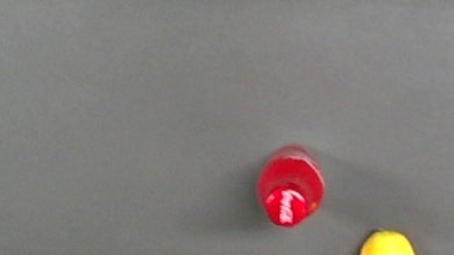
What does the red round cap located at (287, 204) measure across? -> 2.6 centimetres
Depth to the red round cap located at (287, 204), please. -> 41.3 centimetres
